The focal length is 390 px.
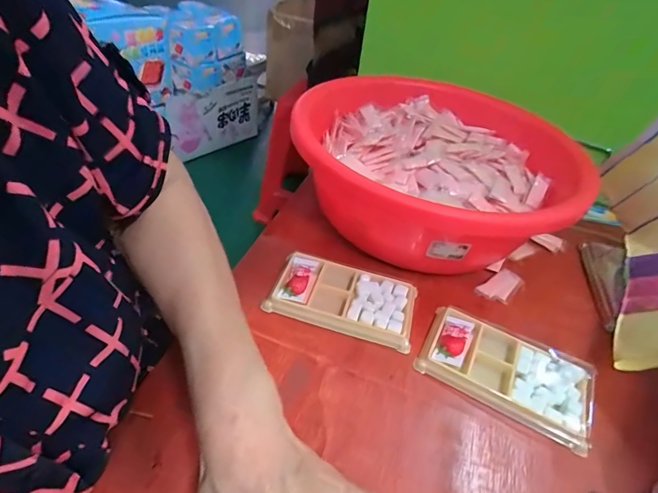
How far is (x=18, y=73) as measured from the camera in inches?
6.87

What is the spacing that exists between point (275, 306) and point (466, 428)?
7.37 inches

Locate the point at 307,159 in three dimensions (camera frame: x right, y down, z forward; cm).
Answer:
(-2.1, -8.3, 36.8)

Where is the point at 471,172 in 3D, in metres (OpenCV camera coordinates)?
(0.159, -0.083, 0.432)

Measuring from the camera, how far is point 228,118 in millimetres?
1799

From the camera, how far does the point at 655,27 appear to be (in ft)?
0.915

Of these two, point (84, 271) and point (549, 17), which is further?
point (549, 17)

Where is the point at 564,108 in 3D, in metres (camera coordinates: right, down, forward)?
(0.287, -0.168, 0.470)

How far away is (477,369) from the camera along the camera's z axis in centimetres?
33.6

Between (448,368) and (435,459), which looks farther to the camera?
(448,368)

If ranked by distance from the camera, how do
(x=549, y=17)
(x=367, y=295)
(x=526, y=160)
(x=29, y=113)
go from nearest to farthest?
(x=29, y=113), (x=549, y=17), (x=367, y=295), (x=526, y=160)

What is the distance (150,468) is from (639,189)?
54.5cm

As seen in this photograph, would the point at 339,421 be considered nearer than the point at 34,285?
No

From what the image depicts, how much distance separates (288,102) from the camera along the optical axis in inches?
53.79

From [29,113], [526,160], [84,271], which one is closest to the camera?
[29,113]

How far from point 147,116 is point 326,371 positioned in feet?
0.779

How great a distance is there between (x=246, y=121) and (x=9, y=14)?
5.888 ft

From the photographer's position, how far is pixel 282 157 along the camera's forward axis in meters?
1.423

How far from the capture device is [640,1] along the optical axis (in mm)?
233

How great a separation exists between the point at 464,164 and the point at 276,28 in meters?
1.316

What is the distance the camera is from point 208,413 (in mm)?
222

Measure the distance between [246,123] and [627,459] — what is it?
1.851 meters

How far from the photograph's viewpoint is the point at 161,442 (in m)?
0.268
